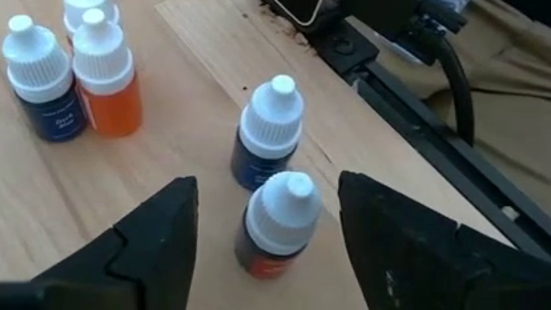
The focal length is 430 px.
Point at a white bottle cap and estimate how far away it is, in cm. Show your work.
Pixel: (33, 56)
Edge pixels: (12, 17), (53, 99)
Span in pixels = √((53 - 12)² + (99 - 17)²) = 92 px
Physical span ≈ 2.6 cm
Depth = focal length × physical span / span in pixels = 430 × 2.6 / 92 = 12.2 cm
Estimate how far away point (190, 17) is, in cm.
18.6
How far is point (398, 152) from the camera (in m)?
0.16
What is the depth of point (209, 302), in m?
0.12
